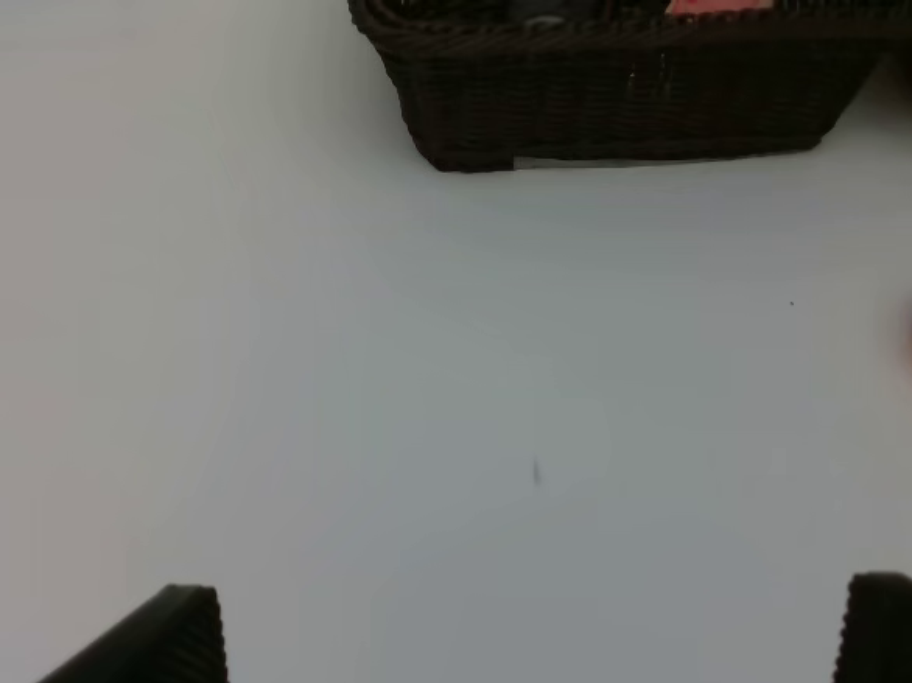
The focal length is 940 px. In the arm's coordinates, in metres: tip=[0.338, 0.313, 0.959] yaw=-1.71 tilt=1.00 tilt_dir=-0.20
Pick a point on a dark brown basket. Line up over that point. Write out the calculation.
Dark brown basket: at (495, 92)
Going straight down, the gripper lands: below the image
Gap right in the image ≈ 0.012 m
Gap up in the image ≈ 0.351 m
Image right, in the arm's axes = (cos(yaw), sin(yaw)) = (cos(-1.71), sin(-1.71)) = (-0.139, -0.990)
Image up, in the arm's axes = (-sin(yaw), cos(yaw)) = (0.990, -0.139)
Move = gap right × image right + gap up × image up = 0.012 × (-0.139, -0.990) + 0.351 × (0.990, -0.139) = (0.346, -0.061) m
Goal = tip + move = (0.338, 0.313) + (0.346, -0.061) = (0.684, 0.252) m
Distance to move = √(0.346² + (-0.061)²) = 0.351 m
Lined up already (within 0.02 m)? 0.351 ≥ 0.02, so no
